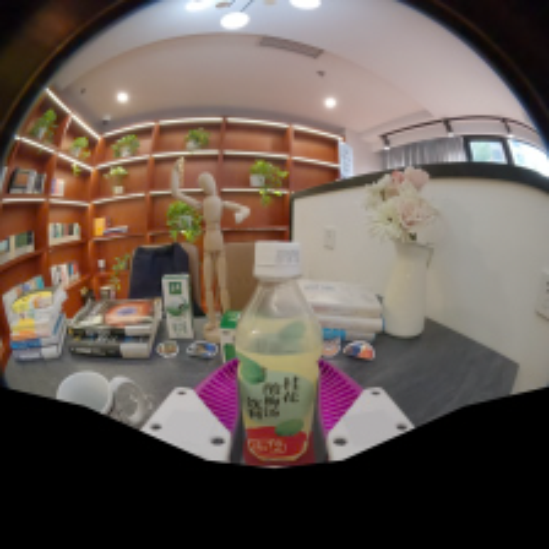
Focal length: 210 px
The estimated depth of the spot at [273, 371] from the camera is 10.0 centimeters.
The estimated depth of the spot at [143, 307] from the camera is 42.8 centimeters.
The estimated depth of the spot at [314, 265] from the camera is 113.3 centimeters.
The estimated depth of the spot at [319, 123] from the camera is 229.7 centimeters.
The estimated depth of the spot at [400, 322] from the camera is 39.5 centimeters.
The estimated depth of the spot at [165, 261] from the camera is 93.2 centimeters.
